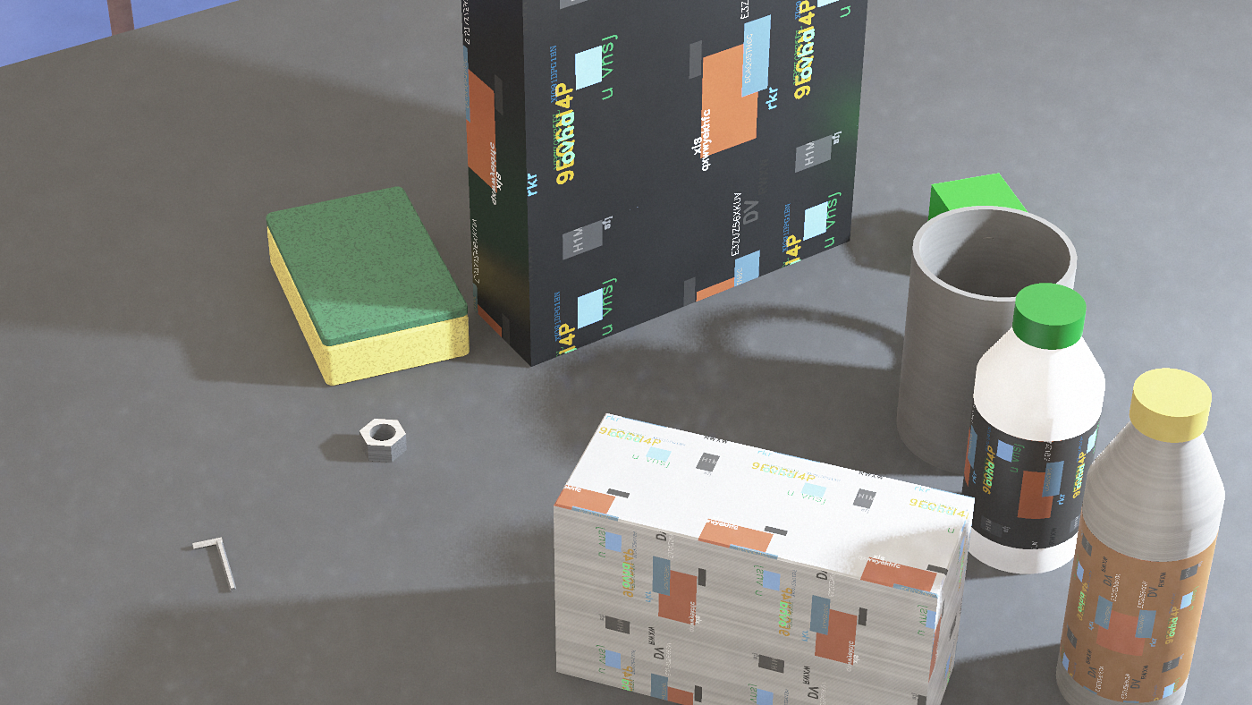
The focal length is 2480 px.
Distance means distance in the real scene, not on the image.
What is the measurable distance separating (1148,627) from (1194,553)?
0.040 meters

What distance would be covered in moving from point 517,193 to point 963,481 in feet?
0.818

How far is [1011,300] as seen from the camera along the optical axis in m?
1.104

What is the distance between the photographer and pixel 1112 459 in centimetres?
98.2

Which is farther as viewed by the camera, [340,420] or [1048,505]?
[340,420]

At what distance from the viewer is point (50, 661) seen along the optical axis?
1068 millimetres

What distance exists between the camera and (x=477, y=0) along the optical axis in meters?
1.139

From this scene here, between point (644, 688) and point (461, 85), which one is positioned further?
point (461, 85)

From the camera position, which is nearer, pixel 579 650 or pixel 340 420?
pixel 579 650

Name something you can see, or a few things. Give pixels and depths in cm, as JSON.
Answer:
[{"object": "hex key", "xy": [222, 556], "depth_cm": 111.6}, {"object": "box", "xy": [753, 574], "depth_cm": 99.0}]

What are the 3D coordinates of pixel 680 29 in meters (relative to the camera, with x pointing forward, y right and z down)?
(1.164, 0.026, -0.151)

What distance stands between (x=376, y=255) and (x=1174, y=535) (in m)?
0.455

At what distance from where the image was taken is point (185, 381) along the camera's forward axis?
48.00 inches

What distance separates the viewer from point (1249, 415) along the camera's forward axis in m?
1.203

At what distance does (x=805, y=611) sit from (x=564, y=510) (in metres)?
0.105

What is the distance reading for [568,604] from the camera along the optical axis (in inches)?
40.79

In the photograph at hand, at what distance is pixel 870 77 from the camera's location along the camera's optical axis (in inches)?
56.86

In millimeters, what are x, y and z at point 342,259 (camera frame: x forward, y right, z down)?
(1247, -143, -47)
